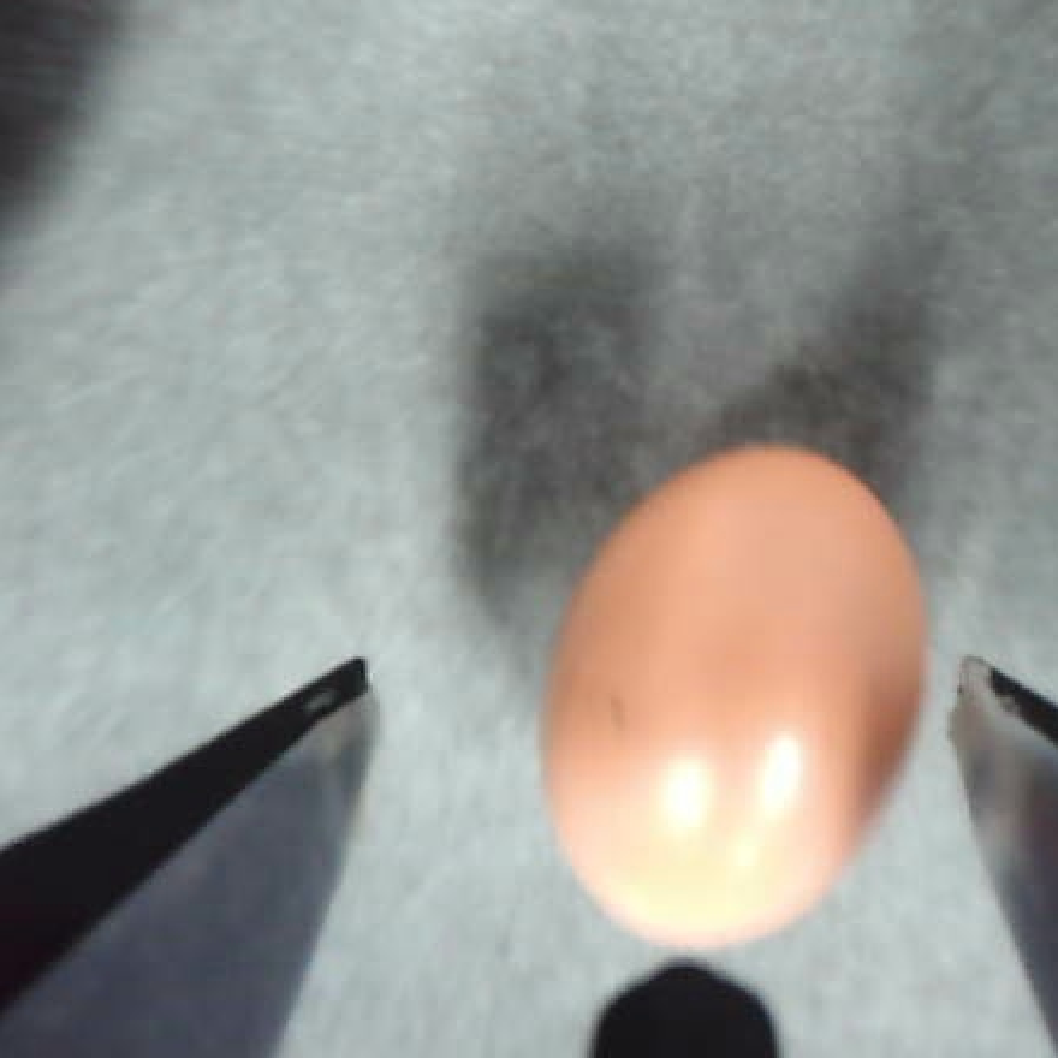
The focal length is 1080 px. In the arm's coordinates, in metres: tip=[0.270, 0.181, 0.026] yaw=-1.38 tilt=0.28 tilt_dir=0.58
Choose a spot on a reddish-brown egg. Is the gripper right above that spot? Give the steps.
Reddish-brown egg: at (739, 688)
Where the gripper would land: (667, 686)
Offset right in the image ≈ 0.011 m
Offset up in the image ≈ 0.007 m
Image right, in the arm's axes = (cos(yaw), sin(yaw)) = (cos(-1.38), sin(-1.38)) = (0.190, -0.982)
Image up, in the arm's axes = (-sin(yaw), cos(yaw)) = (0.982, 0.190)
Move = offset right * image right + offset up * image up = 0.011 * (0.190, -0.982) + 0.007 * (0.982, 0.190) = (0.009, -0.009) m
Target = tip + move = (0.270, 0.181) + (0.009, -0.009) = (0.279, 0.172) m
Length of the move = sqrt(0.009^2 + (-0.009)^2) = 0.013 m
Lined up (within 0.02 m)? 0.013 < 0.02, so yes
